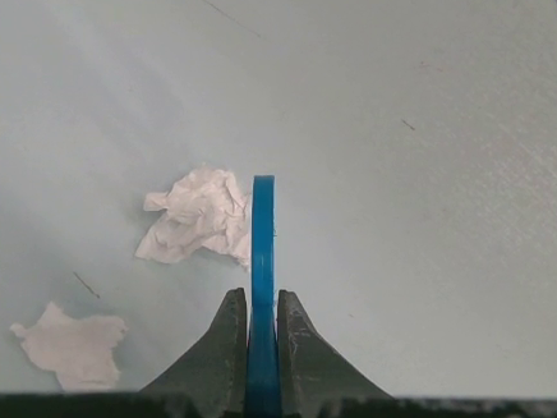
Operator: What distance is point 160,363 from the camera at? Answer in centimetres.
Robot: 32.8 cm.
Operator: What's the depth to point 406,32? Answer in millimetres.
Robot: 326 mm.
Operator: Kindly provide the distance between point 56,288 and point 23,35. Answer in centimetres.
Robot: 17.8 cm.
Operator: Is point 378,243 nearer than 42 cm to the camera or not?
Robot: Yes.
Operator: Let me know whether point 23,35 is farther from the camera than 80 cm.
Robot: No.
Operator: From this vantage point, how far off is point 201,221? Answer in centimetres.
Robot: 33.1 cm.
